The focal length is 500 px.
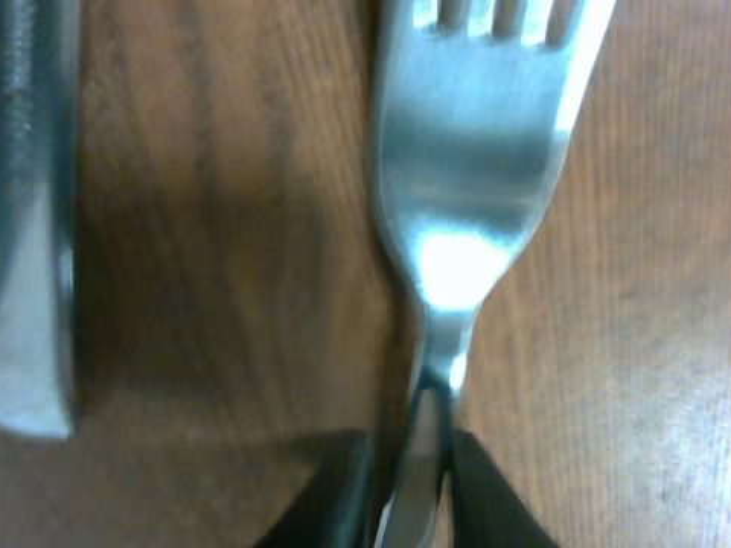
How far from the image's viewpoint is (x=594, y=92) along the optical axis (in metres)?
0.065

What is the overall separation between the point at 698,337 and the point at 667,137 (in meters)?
0.037

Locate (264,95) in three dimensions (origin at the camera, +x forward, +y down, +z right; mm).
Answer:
(68, -24, -14)

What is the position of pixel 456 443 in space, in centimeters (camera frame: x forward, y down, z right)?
(8.4, 2.9, 1.6)

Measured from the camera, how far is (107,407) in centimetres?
9.4

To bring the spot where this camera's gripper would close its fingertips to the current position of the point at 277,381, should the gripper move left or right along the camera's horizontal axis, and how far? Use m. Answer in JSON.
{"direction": "left", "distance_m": 0.023}

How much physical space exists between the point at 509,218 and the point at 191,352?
5.8 centimetres

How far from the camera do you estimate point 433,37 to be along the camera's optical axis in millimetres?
62

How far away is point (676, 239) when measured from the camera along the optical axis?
74 millimetres

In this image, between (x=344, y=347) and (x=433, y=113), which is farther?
(x=344, y=347)

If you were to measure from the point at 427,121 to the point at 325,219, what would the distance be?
0.070 ft

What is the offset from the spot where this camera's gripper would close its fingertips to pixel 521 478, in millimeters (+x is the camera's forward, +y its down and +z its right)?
(3, 7, 24)

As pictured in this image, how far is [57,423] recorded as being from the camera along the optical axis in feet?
0.302

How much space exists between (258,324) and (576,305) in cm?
5.3

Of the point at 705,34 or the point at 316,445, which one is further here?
the point at 316,445

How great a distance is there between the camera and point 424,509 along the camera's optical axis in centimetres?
9.1

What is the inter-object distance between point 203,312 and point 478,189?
49mm

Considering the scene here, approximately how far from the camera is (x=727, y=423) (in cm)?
9.0

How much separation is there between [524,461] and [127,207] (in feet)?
0.276

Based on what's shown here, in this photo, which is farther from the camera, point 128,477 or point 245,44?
point 128,477

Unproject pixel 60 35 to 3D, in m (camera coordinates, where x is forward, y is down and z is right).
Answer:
(0.065, -0.030, -0.038)

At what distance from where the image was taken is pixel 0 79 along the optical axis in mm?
67

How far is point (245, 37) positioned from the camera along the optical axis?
6.5 centimetres

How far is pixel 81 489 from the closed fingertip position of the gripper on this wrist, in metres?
0.066
